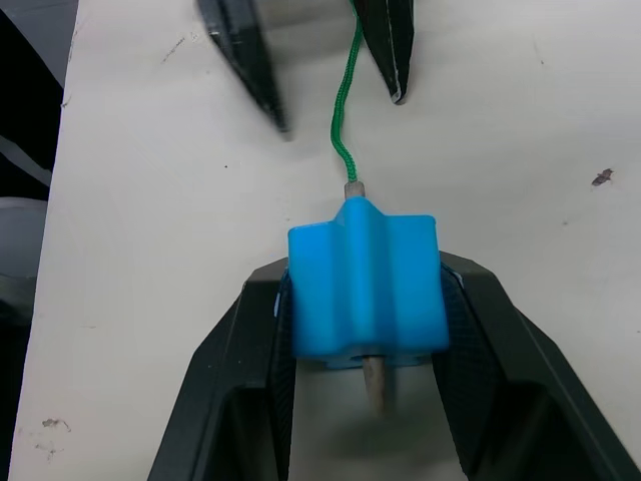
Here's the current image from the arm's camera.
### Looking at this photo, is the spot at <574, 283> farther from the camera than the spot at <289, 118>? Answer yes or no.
no

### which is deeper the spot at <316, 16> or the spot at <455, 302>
the spot at <316, 16>

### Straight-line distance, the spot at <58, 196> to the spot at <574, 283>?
Roughly 5.9 inches.

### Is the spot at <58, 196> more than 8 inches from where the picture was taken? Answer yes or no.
no

